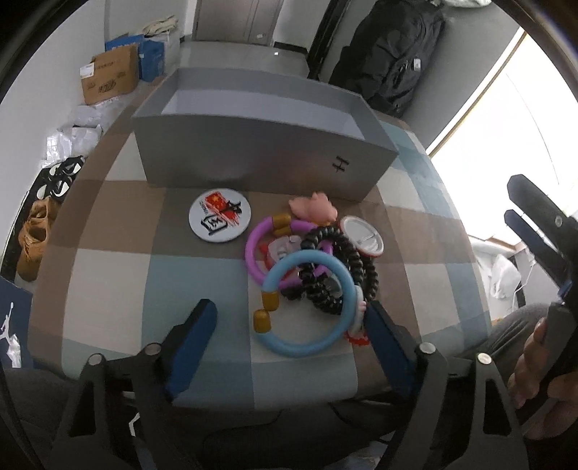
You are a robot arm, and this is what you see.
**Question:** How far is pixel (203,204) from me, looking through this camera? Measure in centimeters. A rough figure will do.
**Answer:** Somewhere near 14 cm.

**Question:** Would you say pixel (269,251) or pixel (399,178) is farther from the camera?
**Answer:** Pixel (399,178) is farther.

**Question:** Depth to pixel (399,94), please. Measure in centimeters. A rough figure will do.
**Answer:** It's 39 cm away.

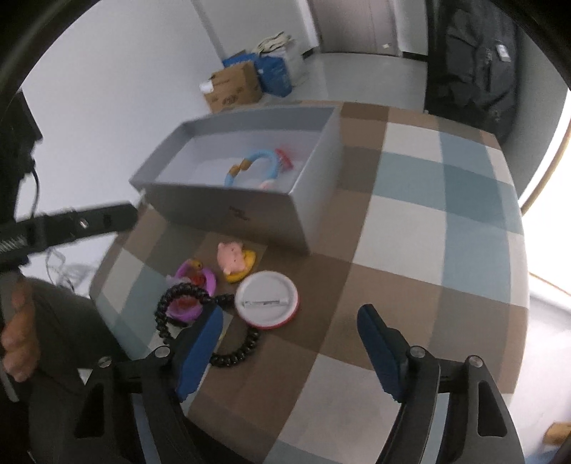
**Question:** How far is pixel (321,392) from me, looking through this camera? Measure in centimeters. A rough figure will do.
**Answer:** Somewhere near 11 cm.

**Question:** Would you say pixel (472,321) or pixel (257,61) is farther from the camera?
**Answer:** Pixel (257,61) is farther.

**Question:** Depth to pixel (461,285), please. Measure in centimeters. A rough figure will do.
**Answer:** It's 11 cm away.

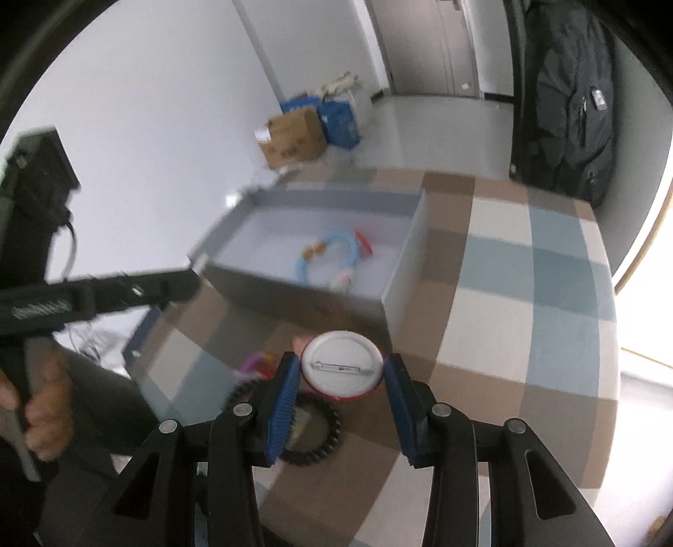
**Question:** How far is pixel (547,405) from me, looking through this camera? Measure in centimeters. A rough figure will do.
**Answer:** Somewhere near 11 cm.

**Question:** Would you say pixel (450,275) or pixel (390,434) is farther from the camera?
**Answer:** Pixel (450,275) is farther.

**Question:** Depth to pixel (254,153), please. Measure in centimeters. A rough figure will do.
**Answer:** It's 107 cm away.

